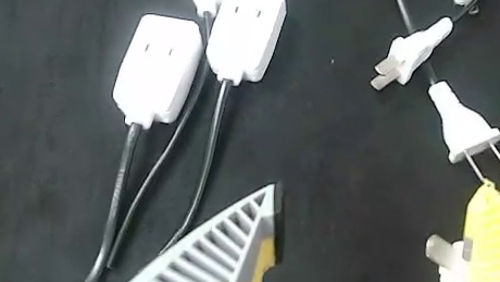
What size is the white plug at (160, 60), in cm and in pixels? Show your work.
Real size ≈ 5.4 cm
Opposite edges: (138, 123), (175, 18)
Apparent size = √((175 - 138)² + (123 - 18)²) = 111 px
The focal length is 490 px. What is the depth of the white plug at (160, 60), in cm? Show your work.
Distance = focal length · real size / apparent size = 490 · 5.4 / 111 = 23.8 cm
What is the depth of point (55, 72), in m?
0.25
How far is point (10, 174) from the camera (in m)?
0.23
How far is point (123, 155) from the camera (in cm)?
22.4
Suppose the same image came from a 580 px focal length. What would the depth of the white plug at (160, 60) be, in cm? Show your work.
Distance = focal length · real size / apparent size = 580 · 5.4 / 111 = 28.2 cm
